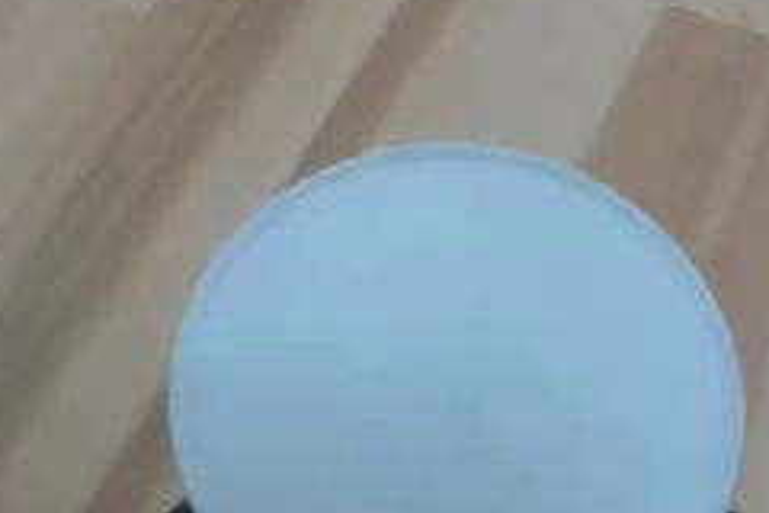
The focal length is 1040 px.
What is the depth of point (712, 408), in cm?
7.6
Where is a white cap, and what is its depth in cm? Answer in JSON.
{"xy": [459, 373], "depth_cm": 7.7}
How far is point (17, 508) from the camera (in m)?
0.161
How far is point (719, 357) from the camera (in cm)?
7.7
